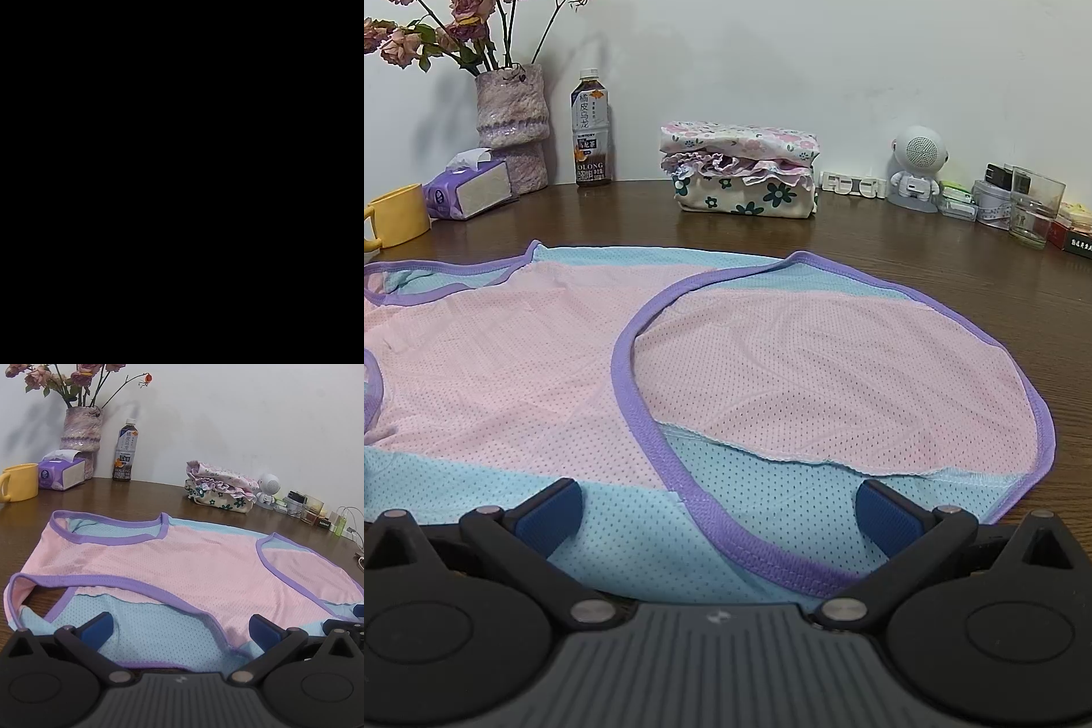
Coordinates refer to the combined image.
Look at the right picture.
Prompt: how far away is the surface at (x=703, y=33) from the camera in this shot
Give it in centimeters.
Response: 55.0 cm

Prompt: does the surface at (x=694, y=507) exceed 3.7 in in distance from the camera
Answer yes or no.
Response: yes

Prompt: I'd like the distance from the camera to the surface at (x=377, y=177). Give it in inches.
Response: 30.4 in

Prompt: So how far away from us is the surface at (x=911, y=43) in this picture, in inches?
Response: 19.4 in

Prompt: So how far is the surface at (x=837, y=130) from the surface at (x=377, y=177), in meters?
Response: 1.122 m

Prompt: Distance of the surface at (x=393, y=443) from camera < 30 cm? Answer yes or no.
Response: yes

